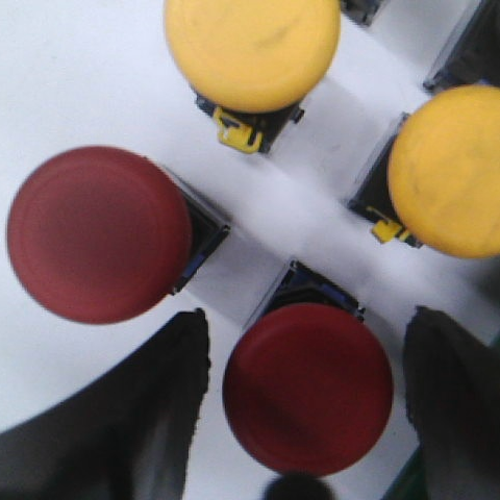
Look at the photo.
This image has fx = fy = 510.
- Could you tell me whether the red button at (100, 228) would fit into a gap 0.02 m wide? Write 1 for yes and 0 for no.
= 0
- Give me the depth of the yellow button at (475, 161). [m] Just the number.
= 0.113
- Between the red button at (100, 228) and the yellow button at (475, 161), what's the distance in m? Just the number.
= 0.082
